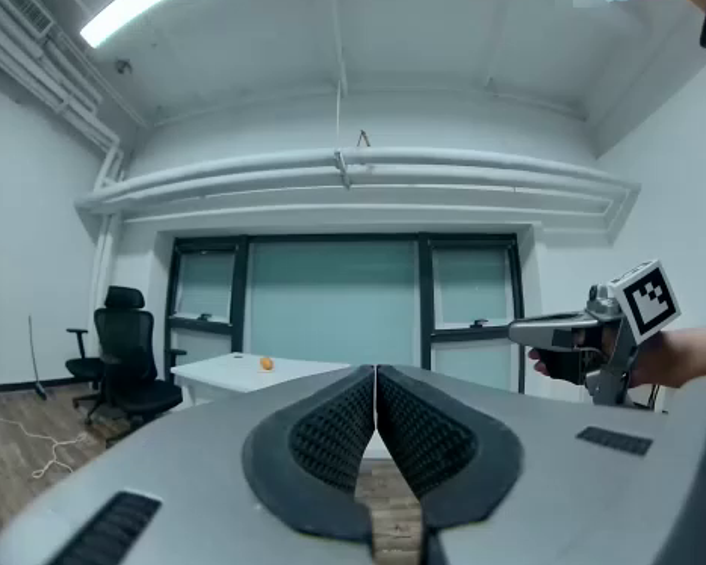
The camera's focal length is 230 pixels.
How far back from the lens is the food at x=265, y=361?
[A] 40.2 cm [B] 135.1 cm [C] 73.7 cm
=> B
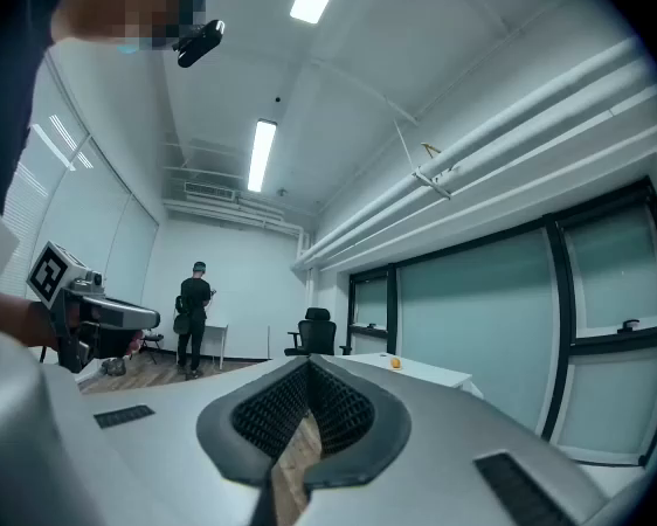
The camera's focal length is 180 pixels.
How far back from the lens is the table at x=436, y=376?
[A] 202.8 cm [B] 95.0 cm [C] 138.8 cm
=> B
